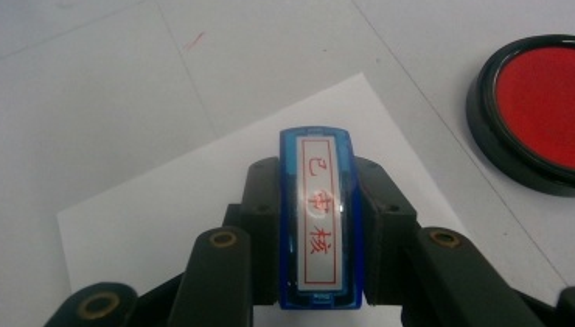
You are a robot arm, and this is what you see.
Q: Need depth of the point at x=45, y=228 from the camera.
[A] 14 centimeters
[B] 7 centimeters
A: [A]
Q: What's the camera's distance to the blue stamp at x=320, y=214?
[A] 9 centimeters
[B] 15 centimeters
A: [A]
Q: delta depth the point at x=266, y=2 vs the point at x=546, y=307?
[A] 11 centimeters
[B] 8 centimeters
A: [A]
